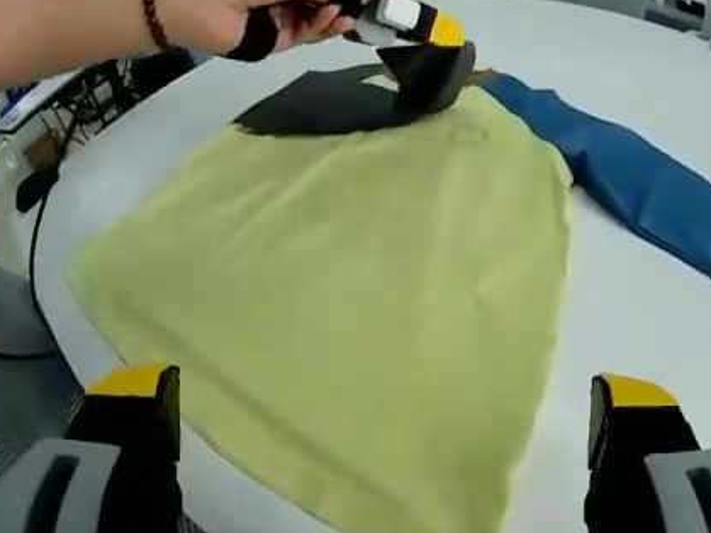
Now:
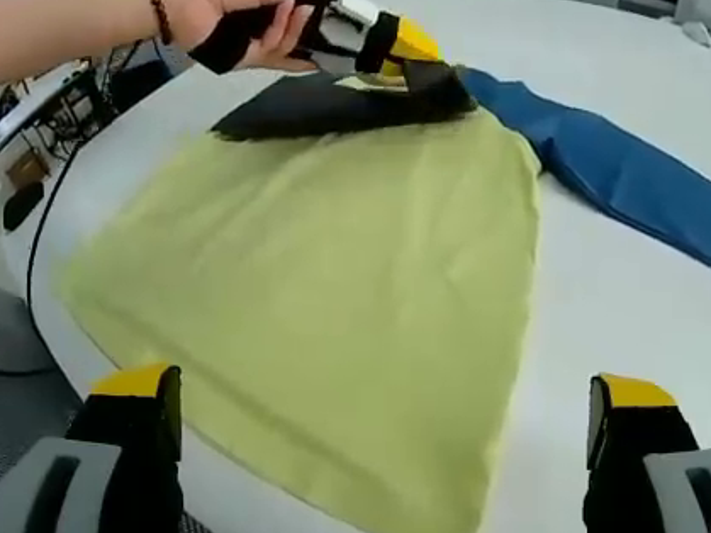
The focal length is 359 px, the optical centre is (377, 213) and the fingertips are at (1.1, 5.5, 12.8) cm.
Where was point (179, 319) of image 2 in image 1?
[191, 318]
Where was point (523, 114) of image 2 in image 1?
[555, 124]
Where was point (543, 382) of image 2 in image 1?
[569, 405]
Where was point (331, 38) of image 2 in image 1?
[362, 32]
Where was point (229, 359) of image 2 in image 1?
[240, 361]
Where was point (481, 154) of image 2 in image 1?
[512, 163]
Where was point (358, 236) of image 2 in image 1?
[384, 243]
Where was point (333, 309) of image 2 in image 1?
[353, 318]
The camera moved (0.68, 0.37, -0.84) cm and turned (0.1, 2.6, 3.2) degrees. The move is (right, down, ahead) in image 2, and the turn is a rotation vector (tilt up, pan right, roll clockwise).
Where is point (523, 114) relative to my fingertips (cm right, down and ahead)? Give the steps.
Same point in image 1: (555, 124)
Lens distortion: too large to triangulate
Depth ~ 29.8 cm
Right of the camera ~ 13.3 cm
Down from the camera ~ -9.0 cm
Offset = (right, down, depth) - fingertips = (13.3, -9.0, 29.8) - (1.1, 5.5, 12.8) = (12.2, -14.5, 17.0) cm
Between the fingers? no
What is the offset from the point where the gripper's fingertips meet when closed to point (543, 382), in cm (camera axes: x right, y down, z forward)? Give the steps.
Same point in image 1: (569, 405)
Lens distortion: too large to triangulate
Depth ~ 14.2 cm
Right of the camera ~ 7.8 cm
Down from the camera ~ 7.9 cm
Offset = (right, down, depth) - fingertips = (7.8, 7.9, 14.2) - (1.1, 5.5, 12.8) = (6.7, 2.4, 1.4) cm
Between the fingers? no
